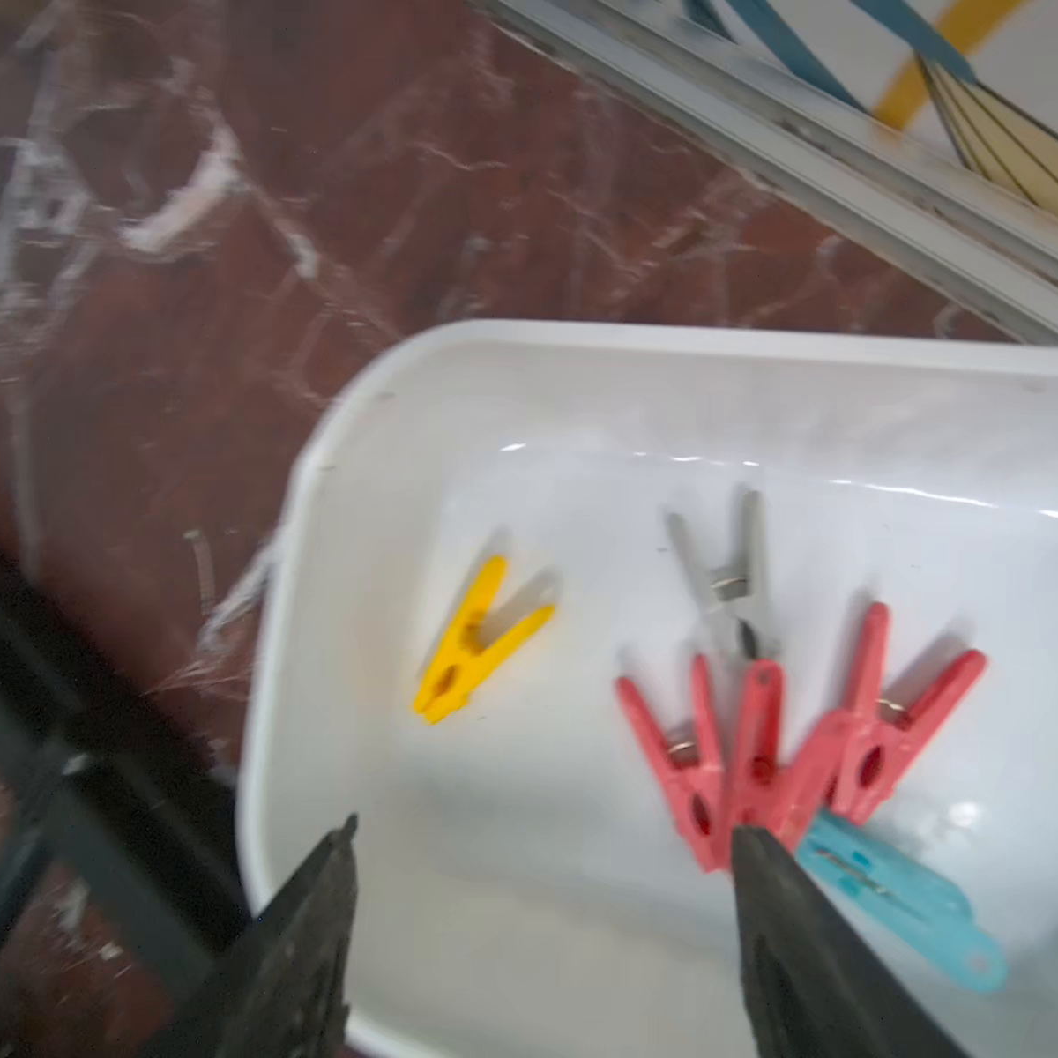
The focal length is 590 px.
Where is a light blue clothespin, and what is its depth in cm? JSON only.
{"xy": [899, 893], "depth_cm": 15.5}
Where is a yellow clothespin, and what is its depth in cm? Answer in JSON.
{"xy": [478, 655], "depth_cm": 19.5}
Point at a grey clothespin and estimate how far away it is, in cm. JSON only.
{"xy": [725, 578], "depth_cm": 18.2}
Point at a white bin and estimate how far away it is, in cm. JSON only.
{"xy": [533, 333], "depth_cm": 14.3}
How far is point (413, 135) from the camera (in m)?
0.238
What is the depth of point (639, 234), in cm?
20.8
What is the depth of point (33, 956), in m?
0.244
